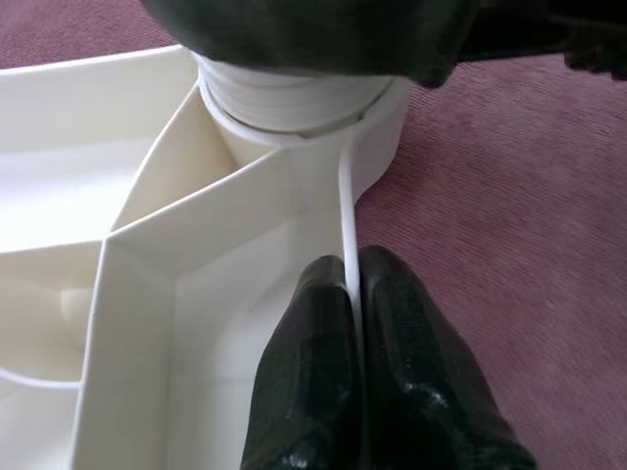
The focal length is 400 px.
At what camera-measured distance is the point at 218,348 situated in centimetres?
15.4

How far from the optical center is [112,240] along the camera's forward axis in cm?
13.6

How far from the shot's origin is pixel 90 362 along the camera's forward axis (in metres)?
0.121

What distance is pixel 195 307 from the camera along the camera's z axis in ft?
0.529

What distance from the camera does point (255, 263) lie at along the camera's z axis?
16.3 centimetres

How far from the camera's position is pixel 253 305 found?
15.8 centimetres
